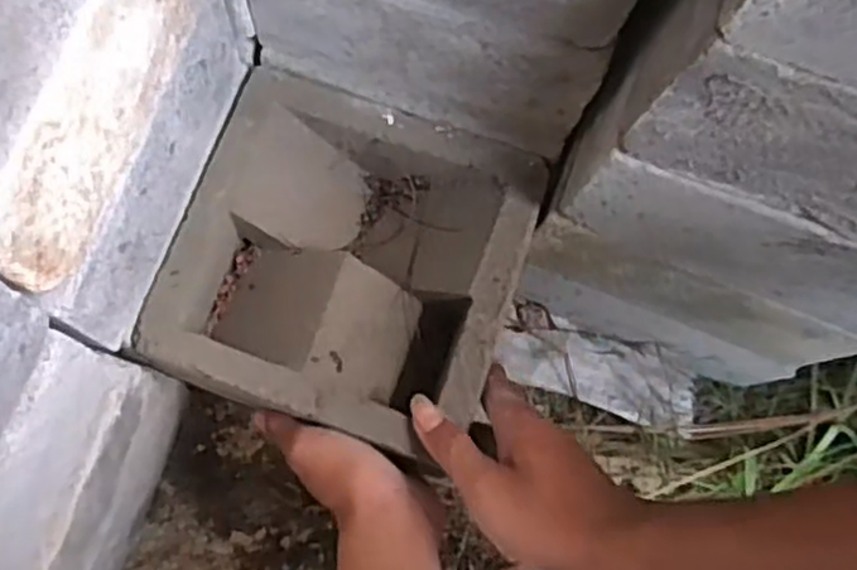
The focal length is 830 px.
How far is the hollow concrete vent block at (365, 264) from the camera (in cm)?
51.9
